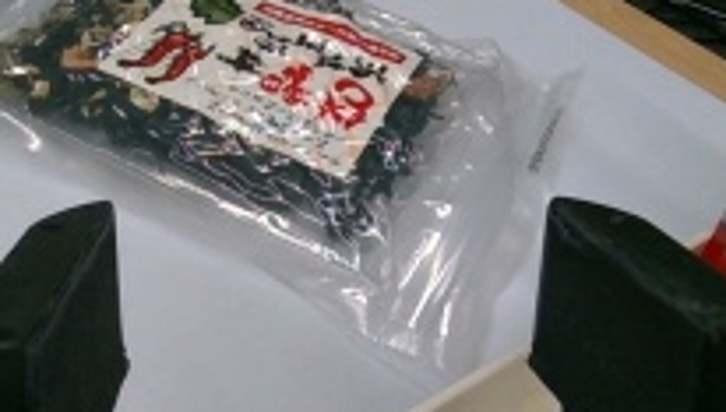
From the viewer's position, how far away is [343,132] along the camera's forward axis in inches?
12.90

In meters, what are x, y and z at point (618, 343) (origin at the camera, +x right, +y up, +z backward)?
(0.027, -0.015, -0.087)

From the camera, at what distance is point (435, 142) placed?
0.338m

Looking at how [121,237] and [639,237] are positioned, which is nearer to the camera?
[639,237]

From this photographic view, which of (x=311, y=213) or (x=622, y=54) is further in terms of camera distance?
(x=622, y=54)

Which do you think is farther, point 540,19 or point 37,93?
point 540,19

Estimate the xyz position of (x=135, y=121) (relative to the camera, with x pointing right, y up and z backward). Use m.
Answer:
(-0.095, 0.035, -0.311)

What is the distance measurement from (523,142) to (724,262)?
0.395 ft

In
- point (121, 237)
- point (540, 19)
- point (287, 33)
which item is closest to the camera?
point (121, 237)

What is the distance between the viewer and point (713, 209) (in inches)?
14.40

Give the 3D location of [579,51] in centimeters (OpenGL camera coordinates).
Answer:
(11.7, 8.6, -44.1)

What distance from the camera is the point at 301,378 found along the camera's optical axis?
10.39 inches

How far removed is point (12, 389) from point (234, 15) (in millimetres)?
319

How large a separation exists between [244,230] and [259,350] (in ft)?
0.169

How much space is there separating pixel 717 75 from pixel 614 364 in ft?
1.443

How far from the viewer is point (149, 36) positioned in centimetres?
34.0

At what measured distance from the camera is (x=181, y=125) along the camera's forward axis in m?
0.313

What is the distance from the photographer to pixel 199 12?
1.173 feet

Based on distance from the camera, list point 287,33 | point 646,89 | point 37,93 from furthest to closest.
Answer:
point 646,89 > point 287,33 > point 37,93

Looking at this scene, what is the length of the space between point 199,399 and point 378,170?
12.1 centimetres

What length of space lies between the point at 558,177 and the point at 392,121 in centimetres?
8.1

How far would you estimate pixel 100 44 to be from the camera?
0.334 meters

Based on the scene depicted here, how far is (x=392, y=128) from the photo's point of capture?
1.102 ft
